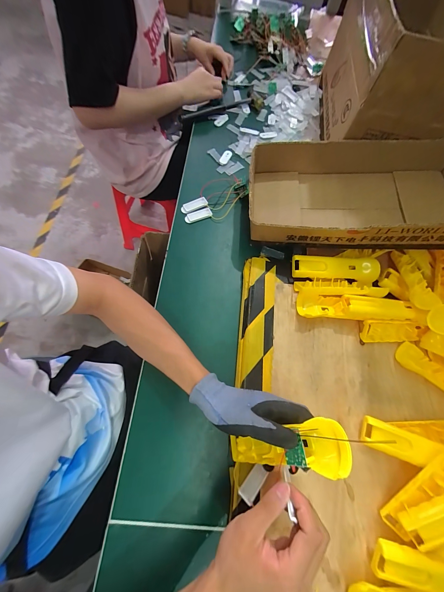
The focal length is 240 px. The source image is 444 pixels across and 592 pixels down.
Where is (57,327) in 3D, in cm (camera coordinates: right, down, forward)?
(-73.8, 14.3, 107.4)

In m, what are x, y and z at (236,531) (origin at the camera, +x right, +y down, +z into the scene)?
(0.015, 0.241, 0.245)

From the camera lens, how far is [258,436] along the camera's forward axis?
0.882 ft

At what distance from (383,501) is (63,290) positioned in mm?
534

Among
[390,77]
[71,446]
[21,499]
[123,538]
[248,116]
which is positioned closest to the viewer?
[21,499]

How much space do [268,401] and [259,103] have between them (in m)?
0.758

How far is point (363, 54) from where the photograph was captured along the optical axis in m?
0.488

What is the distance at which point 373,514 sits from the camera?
0.340 m

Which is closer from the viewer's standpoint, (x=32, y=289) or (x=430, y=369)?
(x=32, y=289)

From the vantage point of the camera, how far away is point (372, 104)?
0.452 meters

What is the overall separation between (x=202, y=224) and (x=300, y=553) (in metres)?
0.495

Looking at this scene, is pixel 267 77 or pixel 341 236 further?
pixel 267 77

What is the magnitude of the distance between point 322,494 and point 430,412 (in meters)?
0.227

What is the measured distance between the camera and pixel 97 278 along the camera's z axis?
36.9 cm

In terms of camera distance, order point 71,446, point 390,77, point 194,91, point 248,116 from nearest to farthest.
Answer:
point 71,446
point 390,77
point 194,91
point 248,116

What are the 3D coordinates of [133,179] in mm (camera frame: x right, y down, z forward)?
(-272, -359, 737)

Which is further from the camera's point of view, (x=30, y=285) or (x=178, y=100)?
(x=178, y=100)

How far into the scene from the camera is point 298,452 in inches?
10.15

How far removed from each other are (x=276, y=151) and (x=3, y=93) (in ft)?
6.593

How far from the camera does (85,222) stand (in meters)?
1.278

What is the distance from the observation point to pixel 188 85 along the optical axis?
0.569 m

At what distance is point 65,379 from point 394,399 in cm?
57.7

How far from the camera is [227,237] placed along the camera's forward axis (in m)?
0.499
